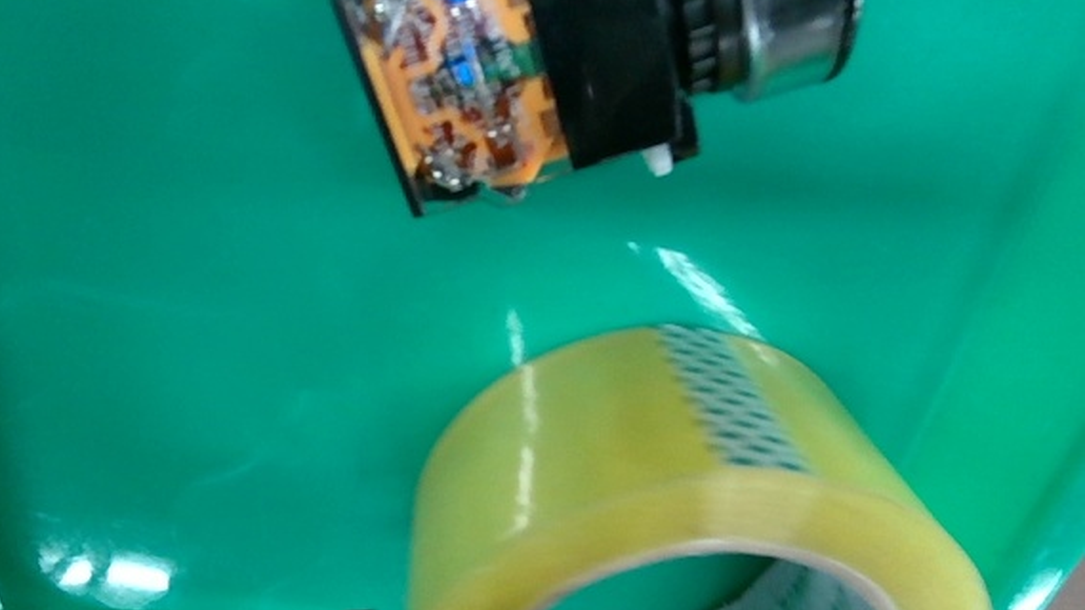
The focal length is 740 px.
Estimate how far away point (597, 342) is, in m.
0.150
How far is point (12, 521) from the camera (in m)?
0.169
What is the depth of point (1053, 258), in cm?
14.2
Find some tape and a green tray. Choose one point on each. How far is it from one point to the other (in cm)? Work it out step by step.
Tape: at (641, 447), depth ≈ 12.2 cm
Green tray: at (176, 347), depth ≈ 14.8 cm
Offset across the image ≈ 8.9 cm
Depth offset = 14.8 − 12.2 = 2.6 cm
Total distance = √(offset across the image² + depth offset²) = √(8.9² + 2.6²) = 9.3 cm
